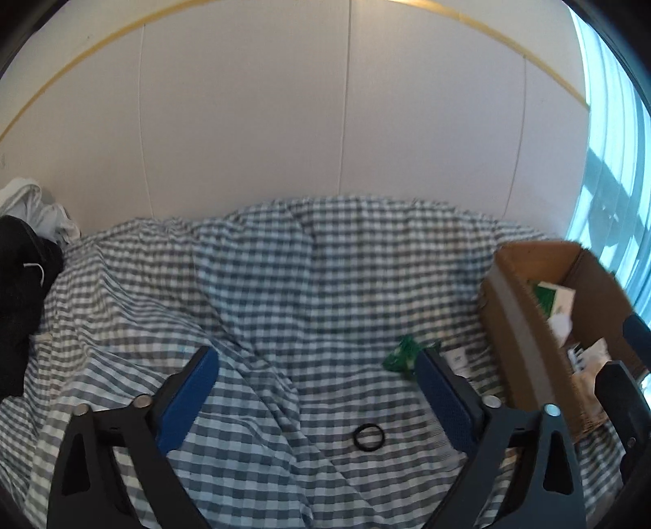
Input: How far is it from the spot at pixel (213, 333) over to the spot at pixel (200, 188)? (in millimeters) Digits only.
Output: 278
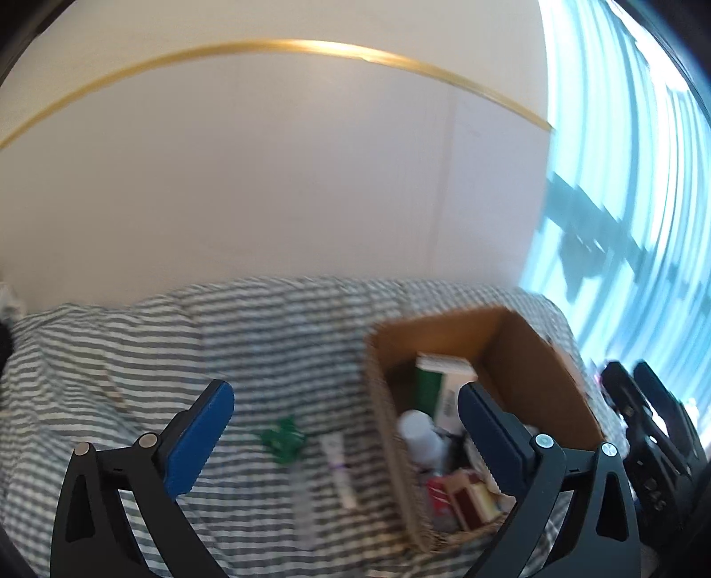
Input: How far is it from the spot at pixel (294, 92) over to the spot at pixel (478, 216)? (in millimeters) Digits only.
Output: 440
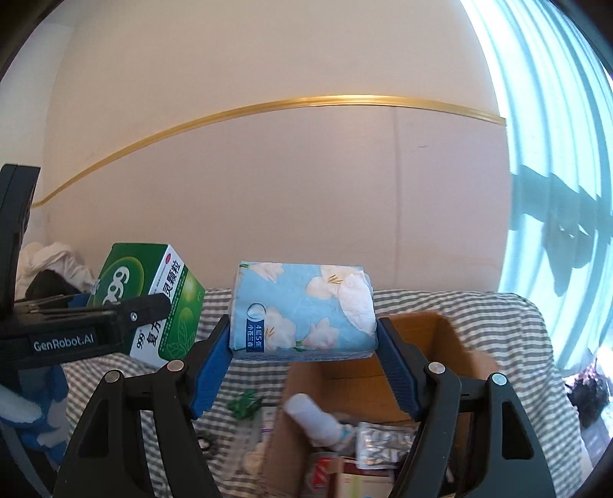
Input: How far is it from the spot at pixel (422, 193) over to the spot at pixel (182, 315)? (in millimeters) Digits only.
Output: 500
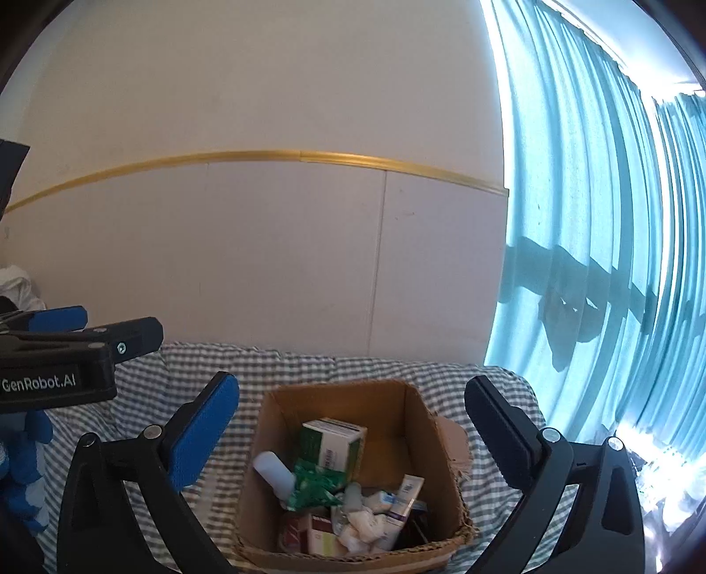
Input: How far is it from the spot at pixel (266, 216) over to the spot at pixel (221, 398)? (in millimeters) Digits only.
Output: 509
